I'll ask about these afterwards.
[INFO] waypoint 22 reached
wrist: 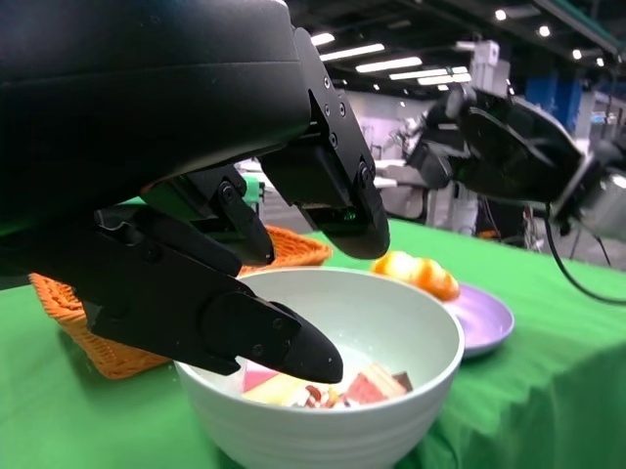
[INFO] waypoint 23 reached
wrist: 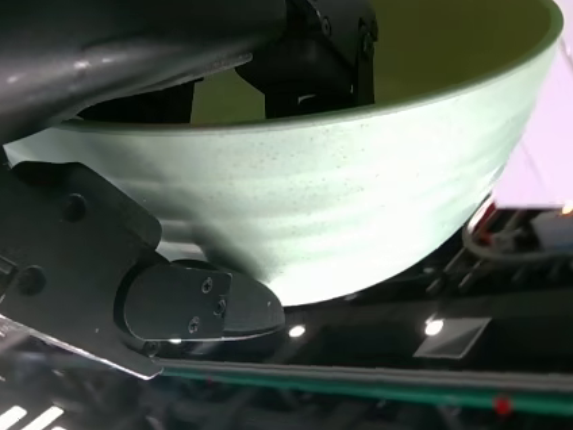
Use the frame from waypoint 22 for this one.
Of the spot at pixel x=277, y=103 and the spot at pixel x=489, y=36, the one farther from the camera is the spot at pixel x=489, y=36.
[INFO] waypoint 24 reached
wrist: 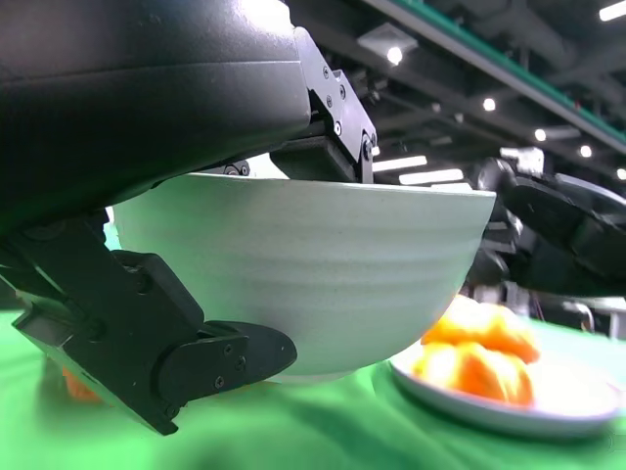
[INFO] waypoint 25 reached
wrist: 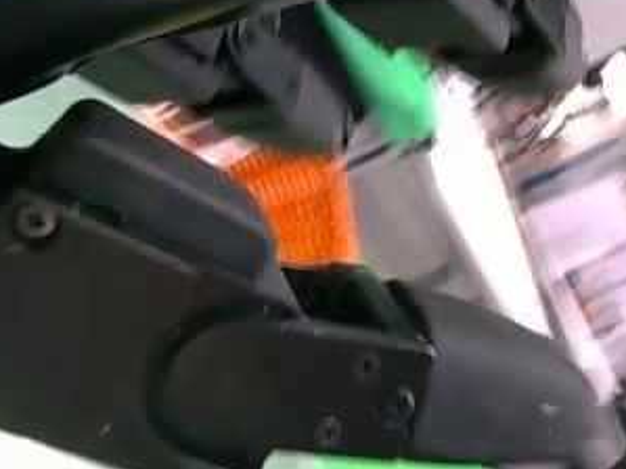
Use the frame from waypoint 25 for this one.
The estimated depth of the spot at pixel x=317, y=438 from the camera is 9.3 centimetres.
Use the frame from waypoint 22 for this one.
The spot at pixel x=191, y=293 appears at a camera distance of 10.1 centimetres.
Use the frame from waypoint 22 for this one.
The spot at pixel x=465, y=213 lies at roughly 264.5 centimetres from the camera.
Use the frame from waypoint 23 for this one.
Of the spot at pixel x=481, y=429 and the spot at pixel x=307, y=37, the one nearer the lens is the spot at pixel x=307, y=37.
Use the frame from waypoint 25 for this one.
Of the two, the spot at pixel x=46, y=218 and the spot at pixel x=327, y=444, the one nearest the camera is the spot at pixel x=46, y=218.
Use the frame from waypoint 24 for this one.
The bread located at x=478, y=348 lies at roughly 31.4 centimetres from the camera.
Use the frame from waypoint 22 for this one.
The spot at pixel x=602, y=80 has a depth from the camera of 528.3 centimetres.
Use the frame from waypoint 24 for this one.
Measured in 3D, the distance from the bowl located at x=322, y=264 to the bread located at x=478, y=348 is 26.5 centimetres.
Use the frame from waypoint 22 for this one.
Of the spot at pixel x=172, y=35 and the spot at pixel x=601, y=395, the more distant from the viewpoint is the spot at pixel x=601, y=395.
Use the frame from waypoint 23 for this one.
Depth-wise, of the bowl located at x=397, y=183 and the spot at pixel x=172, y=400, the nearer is the bowl located at x=397, y=183.
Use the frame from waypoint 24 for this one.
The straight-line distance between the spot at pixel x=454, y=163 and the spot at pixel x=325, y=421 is 595.4 centimetres.
